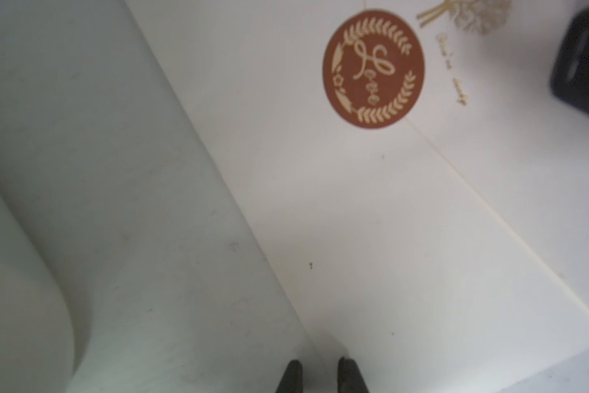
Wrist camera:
What's the actual width across the brown seal in m? Answer: Approx. 0.028 metres
Give the depth of the brown seal relative to the camera. Use m. Answer: Approx. 0.075 metres
how far apart the brown seal at (x=375, y=61) and the white envelope at (x=440, y=231)
Use m. Answer: Approx. 0.050 metres
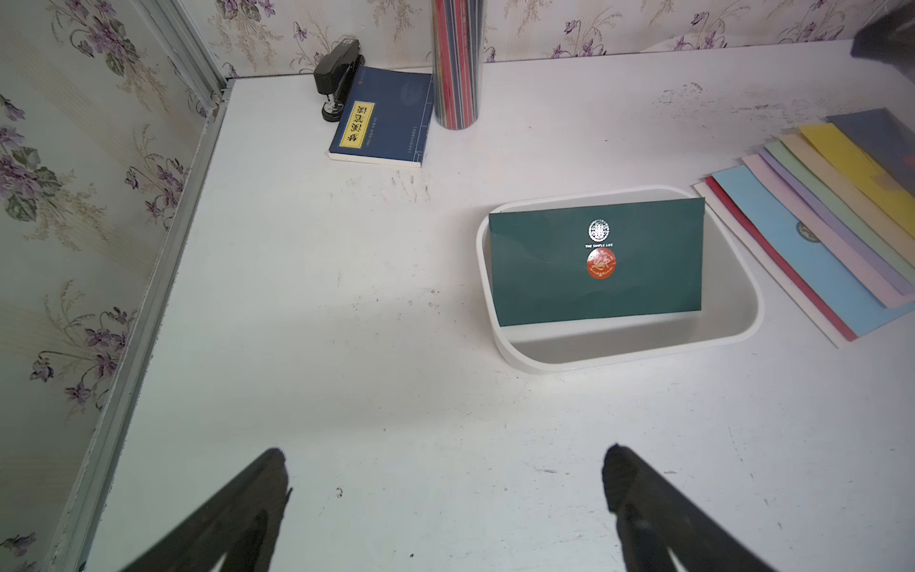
What's the actual width across the green envelope in m? Answer: Approx. 0.100 metres
Give the depth of the white storage box relative to the camera. Use m. Answer: Approx. 0.325 metres
how far apart the yellow label at (x=357, y=126) and the green envelope at (x=611, y=260)
Use m. Answer: Approx. 0.378 metres
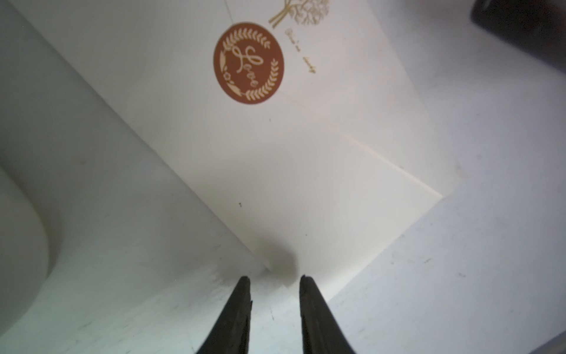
Give the depth of the white envelope relative to the camera. Use m. Answer: Approx. 0.097 metres
how far apart the white envelope at (x=319, y=168) and the brown seal at (x=248, y=54)
Use m. Answer: Approx. 0.057 metres
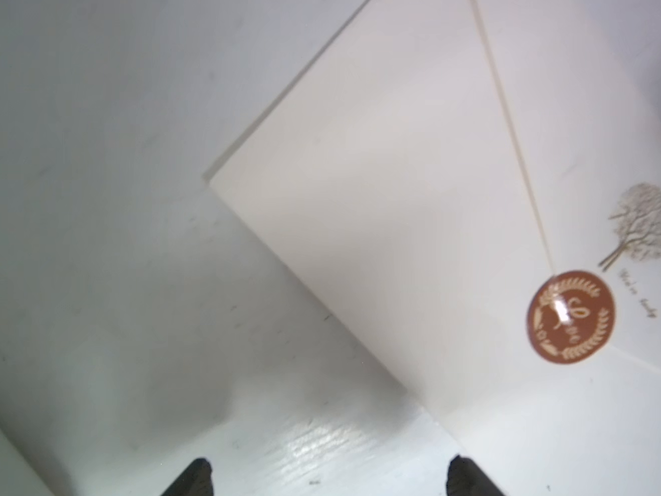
Give the depth of the white envelope at (x=643, y=457) relative to the camera. Use m. Answer: Approx. 0.118 metres
how far apart the white envelope at (x=643, y=457) and the brown seal at (x=573, y=304)
Use m. Answer: Approx. 0.061 metres
